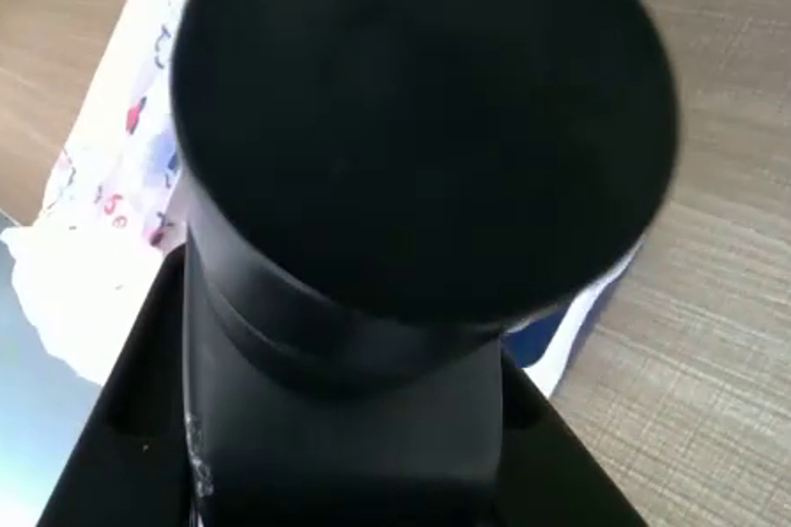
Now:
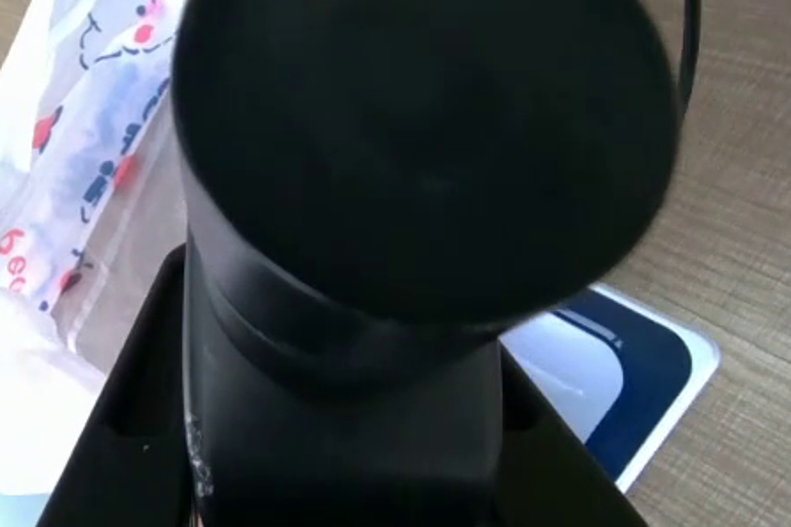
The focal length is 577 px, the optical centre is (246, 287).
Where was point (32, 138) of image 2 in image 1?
[125, 123]
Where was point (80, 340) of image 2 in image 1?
hidden
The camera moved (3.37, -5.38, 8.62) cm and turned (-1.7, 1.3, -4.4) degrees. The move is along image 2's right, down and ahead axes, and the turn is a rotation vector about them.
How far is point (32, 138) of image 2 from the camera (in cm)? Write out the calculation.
In image 1: (125, 123)
Lens distortion: small
With the camera's turn undone = (125, 123) rotated by (1.7, -1.3, 4.4) degrees = (124, 94)
Disparity in x = 124 - 32 = 92 px
Pixels from centre = 124 - 246 = -122 px
Depth = (focal length * move right - pixels from centre * move ahead) / disparity = (577 * 3.37 - (-122) * 8.62) / 92 = (1944.49 - (-1051.64)) / 92 = 2996.13 / 92 = 32.6 cm
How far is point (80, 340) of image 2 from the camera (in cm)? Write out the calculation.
In image 1: hidden, so can't triangulate
Depth ~ 35.5 cm
